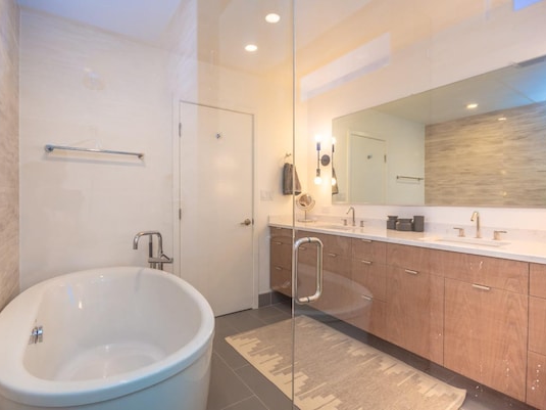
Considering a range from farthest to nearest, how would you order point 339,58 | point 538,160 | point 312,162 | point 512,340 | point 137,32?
point 312,162 → point 339,58 → point 137,32 → point 538,160 → point 512,340

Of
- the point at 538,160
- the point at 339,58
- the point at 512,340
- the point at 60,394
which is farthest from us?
the point at 339,58

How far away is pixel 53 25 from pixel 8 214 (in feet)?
4.62

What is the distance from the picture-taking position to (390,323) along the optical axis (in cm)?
200

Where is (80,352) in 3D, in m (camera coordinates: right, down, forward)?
(-1.26, 0.96, 1.82)

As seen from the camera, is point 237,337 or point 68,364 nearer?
point 68,364

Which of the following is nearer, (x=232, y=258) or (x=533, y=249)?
(x=533, y=249)

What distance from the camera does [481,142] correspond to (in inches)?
79.6

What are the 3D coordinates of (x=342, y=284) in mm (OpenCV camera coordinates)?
(601, 690, 2391)

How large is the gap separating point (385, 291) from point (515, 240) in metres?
0.90

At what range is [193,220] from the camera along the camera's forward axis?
2647 mm

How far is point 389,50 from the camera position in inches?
95.9

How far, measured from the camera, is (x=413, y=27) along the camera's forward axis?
217cm

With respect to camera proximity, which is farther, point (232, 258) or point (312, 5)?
point (232, 258)

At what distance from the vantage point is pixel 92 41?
2.17 meters

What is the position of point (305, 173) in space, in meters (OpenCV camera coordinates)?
(0.38, -0.37, 3.24)

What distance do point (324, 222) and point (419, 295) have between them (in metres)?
1.37

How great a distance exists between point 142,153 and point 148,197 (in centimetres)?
38

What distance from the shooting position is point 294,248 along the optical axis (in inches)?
88.6

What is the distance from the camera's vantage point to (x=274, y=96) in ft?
10.0

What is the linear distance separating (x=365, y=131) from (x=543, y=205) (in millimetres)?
1503

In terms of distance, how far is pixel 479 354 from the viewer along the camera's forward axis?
1563mm

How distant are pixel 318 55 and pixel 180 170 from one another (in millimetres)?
1676
